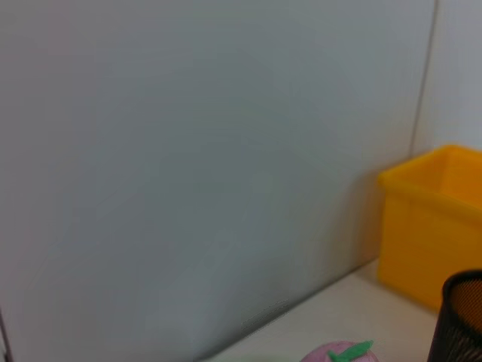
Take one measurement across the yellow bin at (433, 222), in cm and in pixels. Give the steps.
Actual size ~ 15.2 cm
Edge pixels: (429, 152), (429, 308)
Apparent size = 308 - 152 = 156 px
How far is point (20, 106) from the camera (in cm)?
22.6
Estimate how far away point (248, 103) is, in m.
0.315
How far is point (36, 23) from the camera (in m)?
0.217
